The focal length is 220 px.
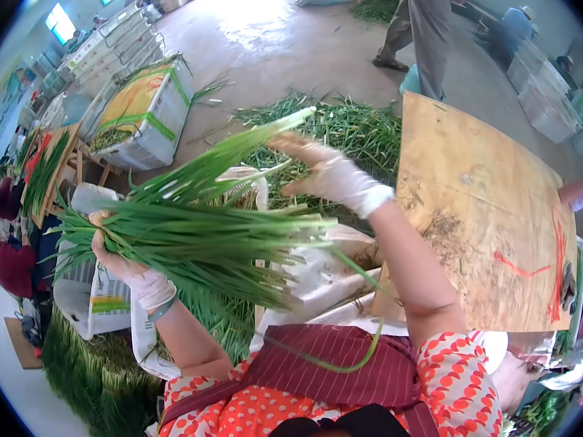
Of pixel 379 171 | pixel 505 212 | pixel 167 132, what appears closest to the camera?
pixel 505 212

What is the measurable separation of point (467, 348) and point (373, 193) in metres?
0.218

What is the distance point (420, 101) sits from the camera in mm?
492

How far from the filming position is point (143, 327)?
1.830 feet

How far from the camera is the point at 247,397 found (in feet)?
0.602

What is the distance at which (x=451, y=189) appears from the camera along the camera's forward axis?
41.2cm

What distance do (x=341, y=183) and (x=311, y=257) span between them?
0.242 m

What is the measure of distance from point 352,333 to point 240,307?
1.437ft

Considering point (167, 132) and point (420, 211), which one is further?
point (167, 132)

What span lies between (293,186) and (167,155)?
3.346 ft

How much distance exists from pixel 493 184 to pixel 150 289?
757 millimetres

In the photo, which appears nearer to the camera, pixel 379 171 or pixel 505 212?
pixel 505 212

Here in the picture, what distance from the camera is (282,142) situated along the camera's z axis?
0.965 ft

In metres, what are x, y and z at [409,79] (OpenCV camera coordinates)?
(0.677, -0.809, 0.977)

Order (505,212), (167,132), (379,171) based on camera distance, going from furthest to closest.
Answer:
(167,132), (379,171), (505,212)

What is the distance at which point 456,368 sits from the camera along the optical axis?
13.8 cm

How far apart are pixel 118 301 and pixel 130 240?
2.786ft

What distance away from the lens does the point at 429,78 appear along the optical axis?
782mm

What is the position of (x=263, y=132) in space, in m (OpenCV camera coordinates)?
(-0.027, -0.083, 0.206)

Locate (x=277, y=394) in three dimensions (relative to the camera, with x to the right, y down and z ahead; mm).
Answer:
(-16, 192, 187)

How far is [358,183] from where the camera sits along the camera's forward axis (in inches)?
9.88

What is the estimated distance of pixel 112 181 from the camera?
107.1cm

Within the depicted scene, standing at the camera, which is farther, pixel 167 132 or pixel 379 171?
pixel 167 132
